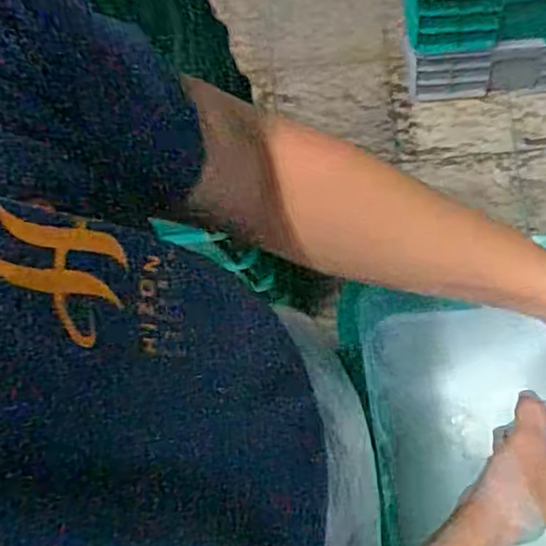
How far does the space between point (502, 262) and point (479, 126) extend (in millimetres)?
1271

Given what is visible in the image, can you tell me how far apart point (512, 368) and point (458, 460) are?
4.84 inches

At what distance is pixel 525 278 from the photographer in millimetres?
407

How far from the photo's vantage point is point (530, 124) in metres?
1.533

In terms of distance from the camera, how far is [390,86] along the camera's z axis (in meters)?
1.629

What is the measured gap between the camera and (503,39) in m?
1.368

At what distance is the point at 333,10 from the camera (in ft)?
5.668

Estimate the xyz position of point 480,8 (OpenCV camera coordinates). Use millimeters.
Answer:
(434, -549, 1287)

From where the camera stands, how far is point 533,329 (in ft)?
2.320

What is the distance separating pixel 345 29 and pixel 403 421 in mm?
1293

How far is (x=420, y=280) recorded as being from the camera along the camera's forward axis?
1.434ft

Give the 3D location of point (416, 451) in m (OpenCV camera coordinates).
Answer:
(0.162, 0.200, 0.693)

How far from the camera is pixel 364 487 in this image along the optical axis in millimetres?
468

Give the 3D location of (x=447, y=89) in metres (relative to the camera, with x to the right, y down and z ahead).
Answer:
(0.438, -0.455, 1.549)

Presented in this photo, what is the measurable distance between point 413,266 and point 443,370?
32.4cm

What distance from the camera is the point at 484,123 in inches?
61.42

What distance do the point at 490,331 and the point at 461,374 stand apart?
0.203 feet
